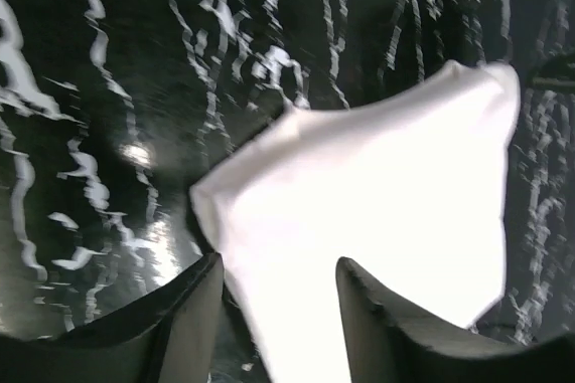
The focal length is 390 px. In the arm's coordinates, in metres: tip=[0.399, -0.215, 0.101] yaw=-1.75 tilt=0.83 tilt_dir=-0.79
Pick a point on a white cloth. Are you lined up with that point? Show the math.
White cloth: at (389, 184)
Going straight down, the gripper lands at: (208, 227)
Gap right in the picture ~ 0.114 m
Gap up in the picture ~ 0.019 m
Picture right, in the arm's axes = (cos(yaw), sin(yaw)) = (cos(-1.75), sin(-1.75)) = (-0.178, -0.984)
Picture up, in the arm's axes = (-sin(yaw), cos(yaw)) = (0.984, -0.178)
Move = gap right * picture right + gap up * picture up = 0.114 * (-0.178, -0.984) + 0.019 * (0.984, -0.178) = (-0.002, -0.116) m
Target = tip + move = (0.399, -0.215) + (-0.002, -0.116) = (0.397, -0.331) m
Length of the move = sqrt((-0.002)**2 + (-0.116)**2) = 0.116 m
Lined up (within 0.02 m)? 0.116 >= 0.02, so no
